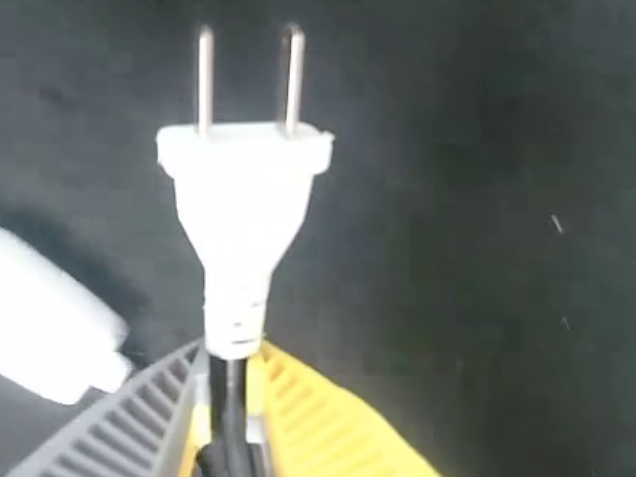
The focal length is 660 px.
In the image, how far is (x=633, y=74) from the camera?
0.612 ft

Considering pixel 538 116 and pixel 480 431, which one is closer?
pixel 538 116

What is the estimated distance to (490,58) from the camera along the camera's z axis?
0.605 feet

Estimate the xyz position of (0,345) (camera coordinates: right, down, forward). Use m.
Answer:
(-0.095, 0.032, 0.190)

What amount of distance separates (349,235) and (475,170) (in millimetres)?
40

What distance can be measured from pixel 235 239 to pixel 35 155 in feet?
0.361

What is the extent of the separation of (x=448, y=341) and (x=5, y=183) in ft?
0.480

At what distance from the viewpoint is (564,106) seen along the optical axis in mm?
189

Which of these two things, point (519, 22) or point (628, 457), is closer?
point (519, 22)

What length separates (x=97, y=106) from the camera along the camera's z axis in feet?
0.613

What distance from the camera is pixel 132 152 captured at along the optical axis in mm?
191

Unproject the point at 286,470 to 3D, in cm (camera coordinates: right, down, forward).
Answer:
(-0.5, 3.3, 9.4)

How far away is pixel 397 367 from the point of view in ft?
0.706

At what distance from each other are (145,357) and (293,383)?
112 millimetres

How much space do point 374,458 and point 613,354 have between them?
14.5cm

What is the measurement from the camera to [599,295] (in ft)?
0.681

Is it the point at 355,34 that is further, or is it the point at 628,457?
the point at 628,457

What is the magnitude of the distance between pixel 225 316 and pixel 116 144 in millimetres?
93

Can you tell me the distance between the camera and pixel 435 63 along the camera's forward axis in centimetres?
18.5

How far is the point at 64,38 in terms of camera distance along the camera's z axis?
180 mm

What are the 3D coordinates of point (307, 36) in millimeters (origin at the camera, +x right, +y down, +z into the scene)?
(-3, -55, 182)
